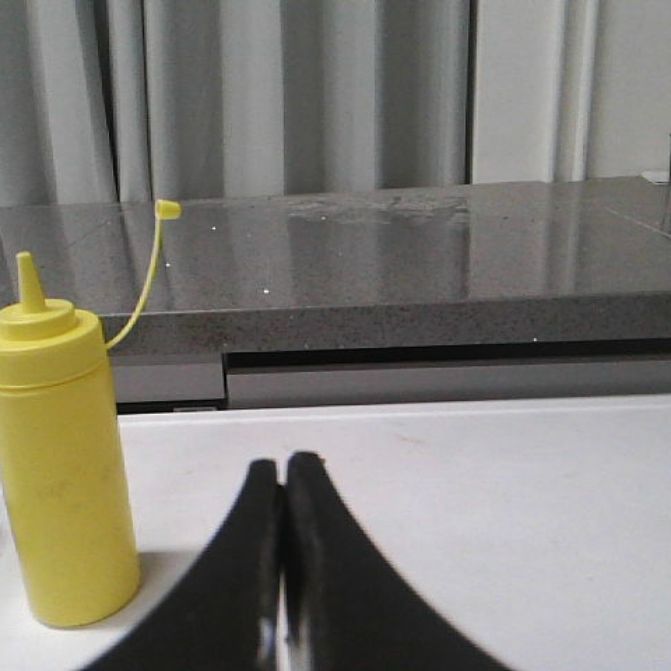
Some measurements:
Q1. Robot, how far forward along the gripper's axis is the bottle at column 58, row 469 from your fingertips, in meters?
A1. 0.199 meters

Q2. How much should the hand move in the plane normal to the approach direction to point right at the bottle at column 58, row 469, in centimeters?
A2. 11.7 centimeters to the left / 12.1 centimeters down

